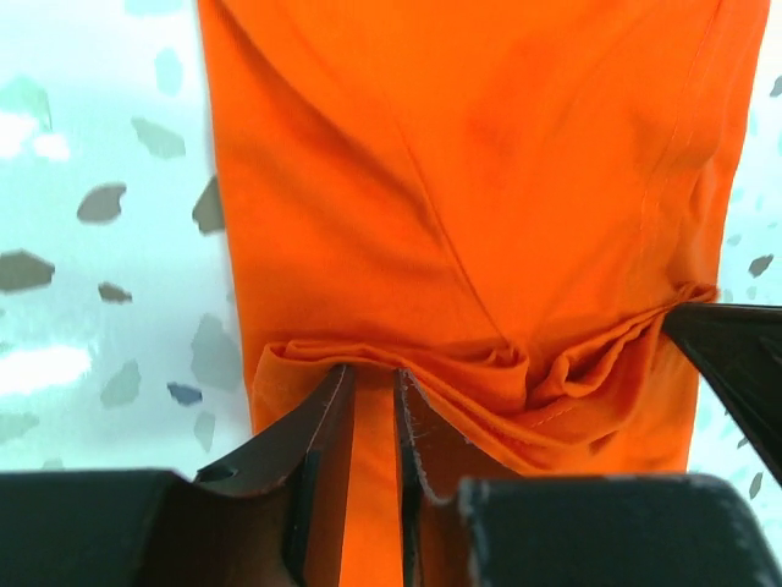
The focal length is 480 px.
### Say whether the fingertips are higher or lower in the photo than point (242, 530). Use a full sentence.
The fingertips are higher in the photo.

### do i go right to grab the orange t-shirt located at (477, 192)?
Yes

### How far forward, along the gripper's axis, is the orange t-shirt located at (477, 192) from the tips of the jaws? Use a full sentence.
The forward distance from the fingertips along the gripper's axis to the orange t-shirt located at (477, 192) is 56 millimetres.

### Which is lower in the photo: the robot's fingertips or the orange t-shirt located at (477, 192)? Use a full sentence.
In the photo, the robot's fingertips appear lower than the orange t-shirt located at (477, 192).

